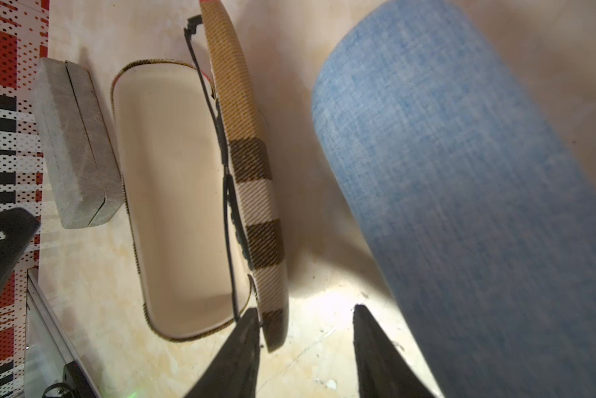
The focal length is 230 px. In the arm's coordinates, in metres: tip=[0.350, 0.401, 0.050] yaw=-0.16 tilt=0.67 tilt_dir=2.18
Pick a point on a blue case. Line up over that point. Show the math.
Blue case: pixel (468, 207)
Going straight down, the gripper lands at: (334, 296)
Gap right in the picture ≈ 0.055 m
Gap up in the picture ≈ 0.048 m
Picture right, in the arm's axes = (cos(yaw), sin(yaw)) = (cos(-0.16), sin(-0.16)) = (0.987, -0.159)
Picture up, in the arm's axes = (-sin(yaw), cos(yaw)) = (0.159, 0.987)
Move = gap right · picture right + gap up · picture up = 0.055 · (0.987, -0.159) + 0.048 · (0.159, 0.987) = (0.062, 0.039) m
New position = tip + move = (0.350, 0.401) + (0.062, 0.039) = (0.412, 0.440) m
Distance to move = √(0.062² + 0.039²) = 0.073 m
Lined up before the move (within 0.02 m)? 0.073 ≥ 0.02, so no
